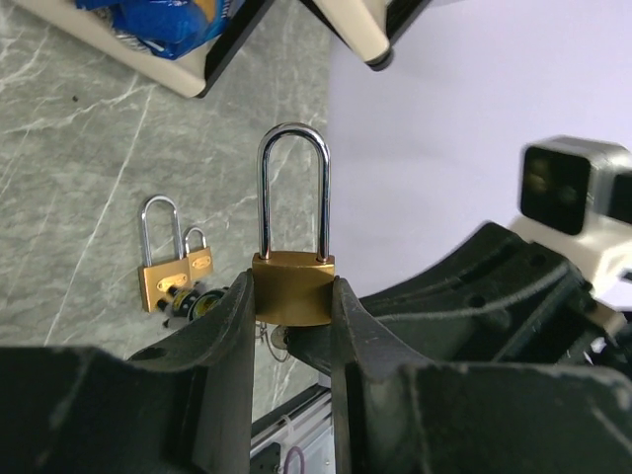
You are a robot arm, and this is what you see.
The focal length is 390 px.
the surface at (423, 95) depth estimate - 68.2cm
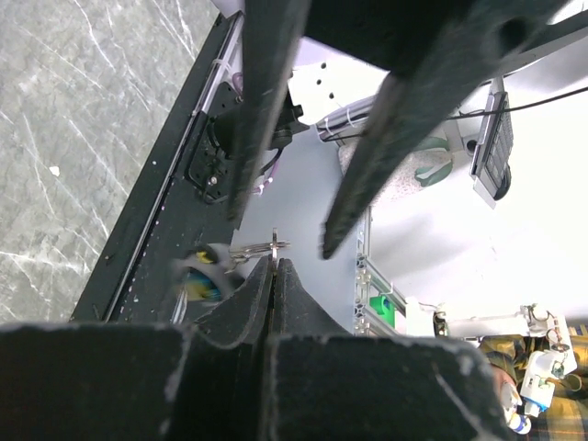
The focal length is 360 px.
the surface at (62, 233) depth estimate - 33.0cm
